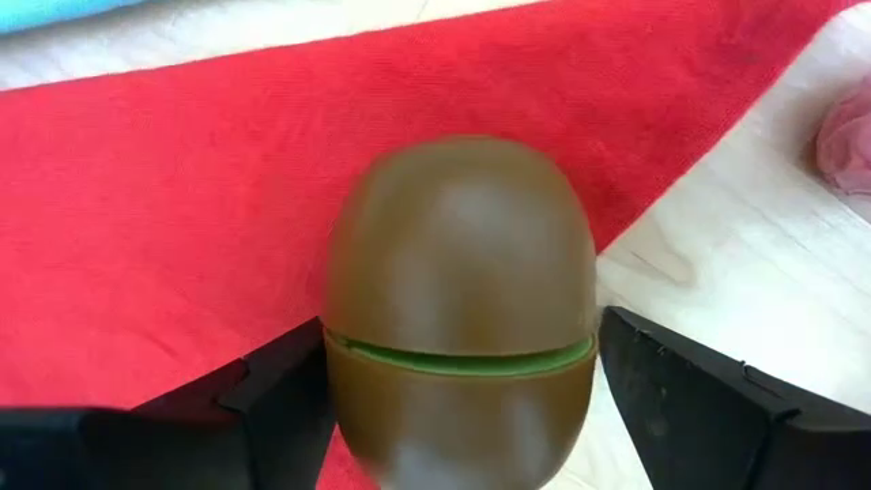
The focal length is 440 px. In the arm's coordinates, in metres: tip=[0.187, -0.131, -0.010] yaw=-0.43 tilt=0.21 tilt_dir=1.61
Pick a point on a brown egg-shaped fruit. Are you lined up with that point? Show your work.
Brown egg-shaped fruit: pixel (460, 278)
Spot straight below the gripper: (480, 327)
Error right in the image ≈ -0.002 m
Error up in the image ≈ 0.022 m
Image right, in the arm's axes = (cos(yaw), sin(yaw)) = (cos(-0.43), sin(-0.43)) = (0.909, -0.417)
Image up, in the arm's axes = (-sin(yaw), cos(yaw)) = (0.417, 0.909)
Move = error right × image right + error up × image up = -0.002 × (0.909, -0.417) + 0.022 × (0.417, 0.909) = (0.007, 0.021) m
Target = tip + move = (0.187, -0.131) + (0.007, 0.021) = (0.194, -0.110) m
Length of the move = √(0.007² + 0.021²) = 0.022 m
Lined up (within 0.02 m)? 0.022 ≥ 0.02, so no
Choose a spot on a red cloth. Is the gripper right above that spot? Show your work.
Red cloth: pixel (180, 168)
Spot straight below the gripper: (480, 327)
Error right in the image ≈ -0.069 m
Error up in the image ≈ 0.040 m
Image right, in the arm's axes = (cos(yaw), sin(yaw)) = (cos(-0.43), sin(-0.43)) = (0.909, -0.417)
Image up, in the arm's axes = (-sin(yaw), cos(yaw)) = (0.417, 0.909)
Move = error right × image right + error up × image up = -0.069 × (0.909, -0.417) + 0.040 × (0.417, 0.909) = (-0.046, 0.065) m
Target = tip + move = (0.187, -0.131) + (-0.046, 0.065) = (0.141, -0.066) m
Length of the move = √((-0.046)² + 0.065²) = 0.080 m
Lined up (within 0.02 m)? 0.080 ≥ 0.02, so no
